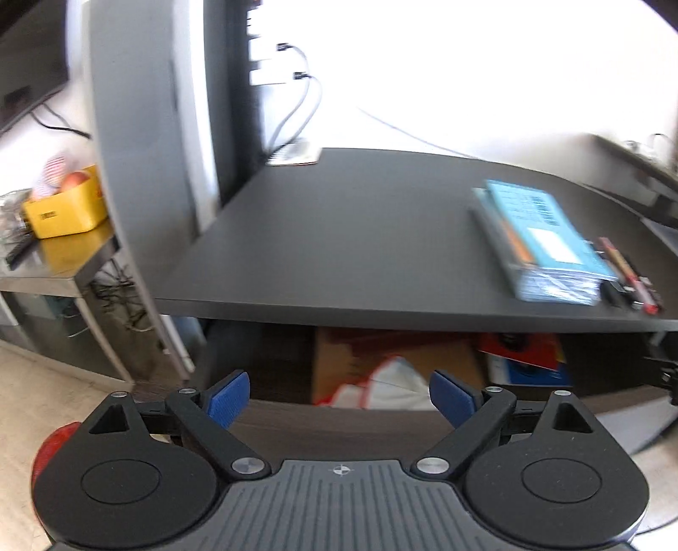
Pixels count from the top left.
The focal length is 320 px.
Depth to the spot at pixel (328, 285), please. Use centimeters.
24.6 centimeters or so.
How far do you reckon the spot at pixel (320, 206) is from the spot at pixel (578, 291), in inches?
The distance is about 11.5 inches.
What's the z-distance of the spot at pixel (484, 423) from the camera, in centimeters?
Depth: 7.5 centimeters.
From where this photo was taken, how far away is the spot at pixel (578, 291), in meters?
I'd say 0.225 meters.
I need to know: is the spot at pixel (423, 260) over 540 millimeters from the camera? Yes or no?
no
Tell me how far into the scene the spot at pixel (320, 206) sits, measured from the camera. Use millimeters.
The depth is 360 millimeters.
